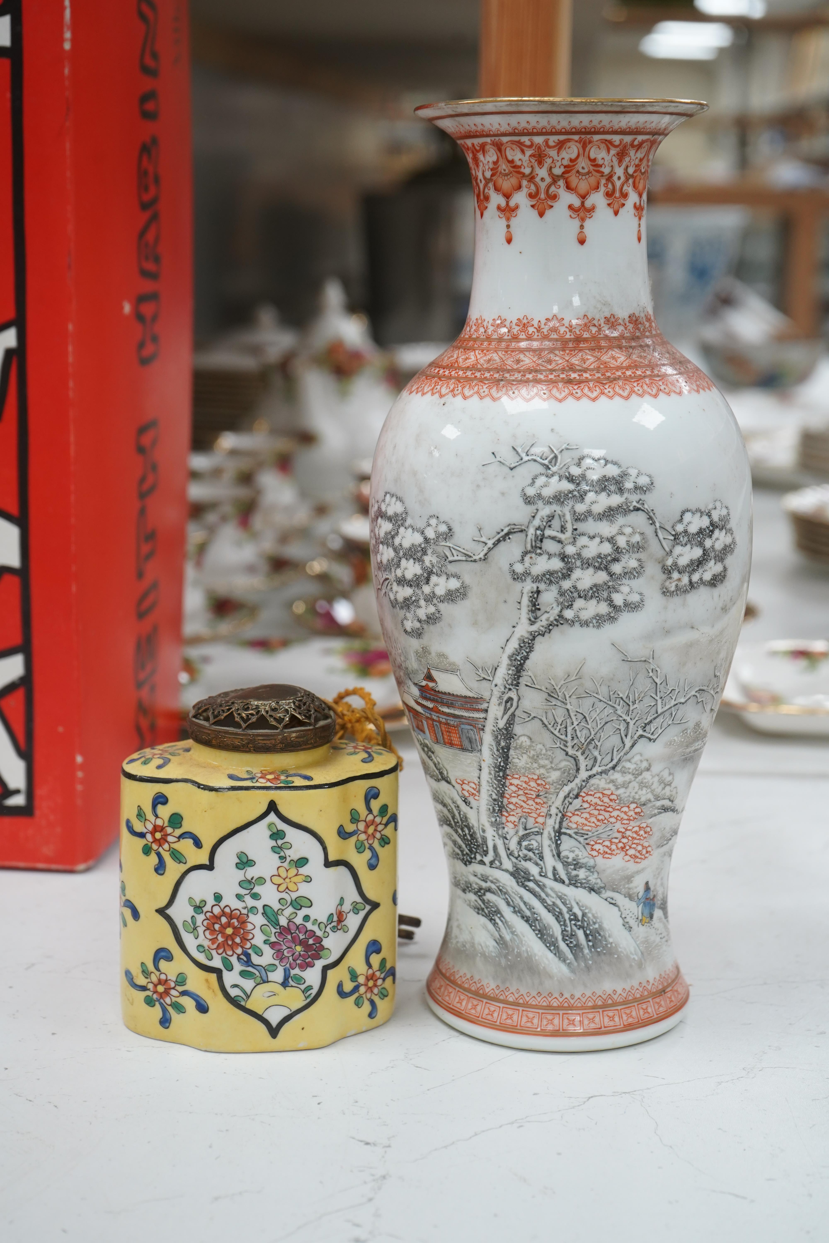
**how big is the tall porcelain vase at [558, 584] lengthwise
Tell me briefly.**
My estimate is 353 millimeters.

**Is it the vase foot ring or the pierced metal lid that's larger? Tell me briefly.**
That's the vase foot ring.

**how far is it the vase foot ring at [558, 1040] to the pierced metal lid at [262, 720]
Tell me briefly.**
approx 171 millimeters

